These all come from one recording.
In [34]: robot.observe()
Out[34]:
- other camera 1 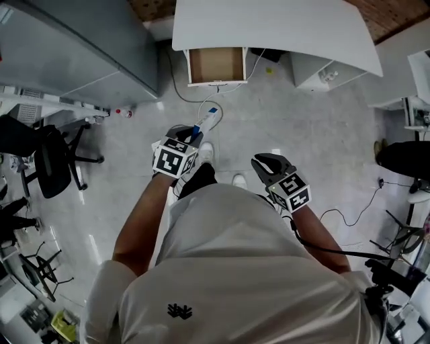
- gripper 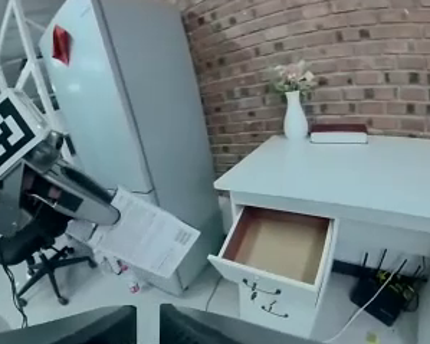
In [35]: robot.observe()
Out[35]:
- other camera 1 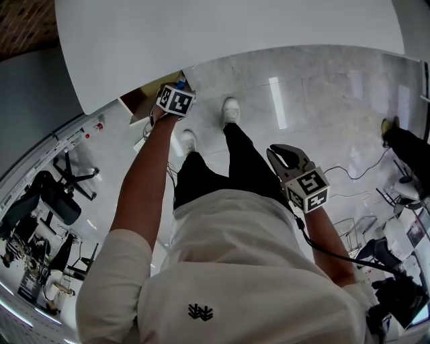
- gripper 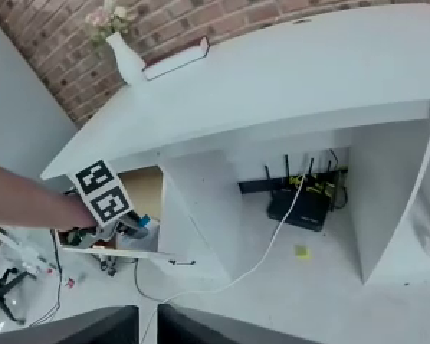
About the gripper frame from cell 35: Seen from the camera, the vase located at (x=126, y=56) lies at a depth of 78 cm.
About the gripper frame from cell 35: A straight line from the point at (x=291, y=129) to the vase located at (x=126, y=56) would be 75 cm long.
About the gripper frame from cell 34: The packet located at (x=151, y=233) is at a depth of 28 cm.
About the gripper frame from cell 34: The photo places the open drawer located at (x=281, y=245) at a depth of 77 cm.
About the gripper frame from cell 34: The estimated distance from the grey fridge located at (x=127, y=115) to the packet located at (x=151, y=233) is 67 cm.
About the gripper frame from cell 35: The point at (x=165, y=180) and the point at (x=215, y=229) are 34 cm apart.
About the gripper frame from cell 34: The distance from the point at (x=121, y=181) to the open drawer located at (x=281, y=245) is 75 cm.
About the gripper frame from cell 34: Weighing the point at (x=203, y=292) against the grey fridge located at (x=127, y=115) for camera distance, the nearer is the grey fridge located at (x=127, y=115).
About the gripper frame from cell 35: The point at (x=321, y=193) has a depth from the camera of 109 cm.
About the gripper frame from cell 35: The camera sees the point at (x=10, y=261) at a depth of 134 cm.
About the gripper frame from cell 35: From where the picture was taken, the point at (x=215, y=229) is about 78 cm away.
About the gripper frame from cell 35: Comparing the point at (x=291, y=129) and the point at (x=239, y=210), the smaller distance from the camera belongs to the point at (x=291, y=129).
